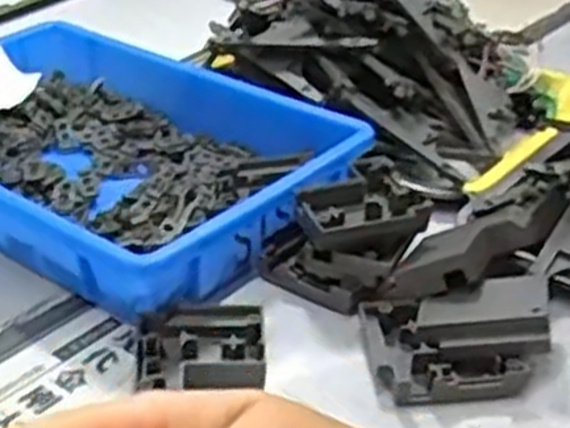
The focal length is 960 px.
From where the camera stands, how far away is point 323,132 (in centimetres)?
74.1

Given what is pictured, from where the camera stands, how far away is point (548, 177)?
0.652 m

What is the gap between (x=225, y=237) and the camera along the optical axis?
0.615 metres

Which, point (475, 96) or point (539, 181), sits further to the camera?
point (475, 96)

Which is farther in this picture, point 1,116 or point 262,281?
point 1,116

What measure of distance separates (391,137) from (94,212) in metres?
0.233

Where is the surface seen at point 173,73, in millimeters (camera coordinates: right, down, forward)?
(-95, -119, 815)

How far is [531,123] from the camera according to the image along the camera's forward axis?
2.723 feet

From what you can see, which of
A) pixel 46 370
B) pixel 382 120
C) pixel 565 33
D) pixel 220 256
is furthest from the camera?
pixel 565 33

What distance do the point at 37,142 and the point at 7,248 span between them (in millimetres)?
174

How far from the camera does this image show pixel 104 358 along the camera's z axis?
0.571m

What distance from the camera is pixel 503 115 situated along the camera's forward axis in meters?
0.795

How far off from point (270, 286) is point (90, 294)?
119 millimetres

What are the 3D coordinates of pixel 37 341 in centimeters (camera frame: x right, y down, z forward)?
(-15.4, 7.9, 58.6)

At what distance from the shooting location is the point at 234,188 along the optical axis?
0.714 meters

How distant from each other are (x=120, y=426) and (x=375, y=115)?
0.559m

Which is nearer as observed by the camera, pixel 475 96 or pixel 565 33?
pixel 475 96

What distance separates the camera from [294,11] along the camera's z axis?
2.621ft

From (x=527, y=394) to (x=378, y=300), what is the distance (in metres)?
0.109

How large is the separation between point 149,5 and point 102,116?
367 mm

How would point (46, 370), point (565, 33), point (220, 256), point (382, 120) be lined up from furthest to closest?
point (565, 33) > point (382, 120) > point (220, 256) > point (46, 370)

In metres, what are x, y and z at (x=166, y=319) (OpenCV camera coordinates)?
(-0.072, 0.064, 0.580)

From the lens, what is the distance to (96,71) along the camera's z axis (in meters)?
0.884
